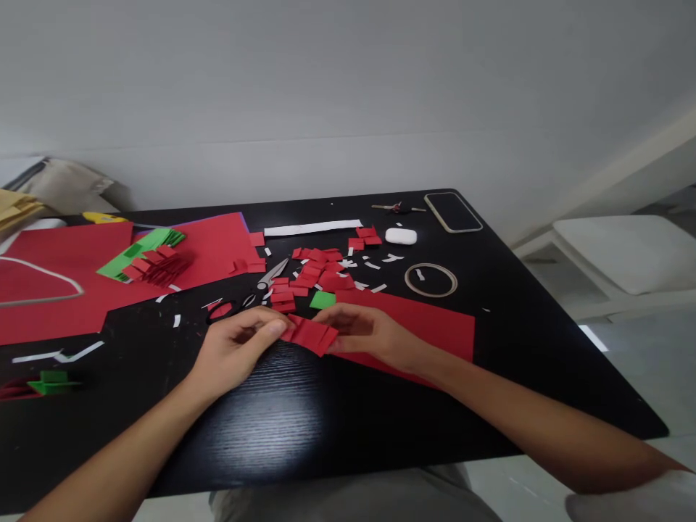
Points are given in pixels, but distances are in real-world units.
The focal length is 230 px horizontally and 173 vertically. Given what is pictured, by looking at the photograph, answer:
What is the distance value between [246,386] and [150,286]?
366mm

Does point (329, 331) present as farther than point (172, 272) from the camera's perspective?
No

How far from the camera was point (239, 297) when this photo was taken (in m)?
0.364

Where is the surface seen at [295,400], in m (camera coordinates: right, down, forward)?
(-0.128, 0.447, 0.547)

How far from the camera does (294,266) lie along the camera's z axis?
41.8cm

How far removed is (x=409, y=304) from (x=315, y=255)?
19.6 cm

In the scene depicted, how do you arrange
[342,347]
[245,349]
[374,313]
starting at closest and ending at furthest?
[245,349] < [342,347] < [374,313]

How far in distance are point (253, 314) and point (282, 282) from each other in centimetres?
14.5

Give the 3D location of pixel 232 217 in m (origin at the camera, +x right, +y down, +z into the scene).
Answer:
(-0.253, -0.126, 0.471)

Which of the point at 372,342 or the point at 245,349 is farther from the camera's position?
the point at 372,342

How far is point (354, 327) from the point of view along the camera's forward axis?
307 millimetres

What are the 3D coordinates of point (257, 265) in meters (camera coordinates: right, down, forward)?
(-0.167, 0.011, 0.407)

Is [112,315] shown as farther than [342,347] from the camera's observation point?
Yes

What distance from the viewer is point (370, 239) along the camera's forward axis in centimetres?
47.4

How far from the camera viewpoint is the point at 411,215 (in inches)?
21.06

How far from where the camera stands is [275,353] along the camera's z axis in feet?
1.601

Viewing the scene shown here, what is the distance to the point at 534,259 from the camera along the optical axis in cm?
154.7

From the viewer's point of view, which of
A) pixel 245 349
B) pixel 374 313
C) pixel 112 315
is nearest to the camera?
pixel 245 349

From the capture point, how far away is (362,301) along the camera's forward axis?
38.0 cm

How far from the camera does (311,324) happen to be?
10.41 inches

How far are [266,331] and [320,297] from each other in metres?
0.160

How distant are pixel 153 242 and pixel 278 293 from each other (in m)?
0.281

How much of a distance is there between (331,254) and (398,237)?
142 millimetres
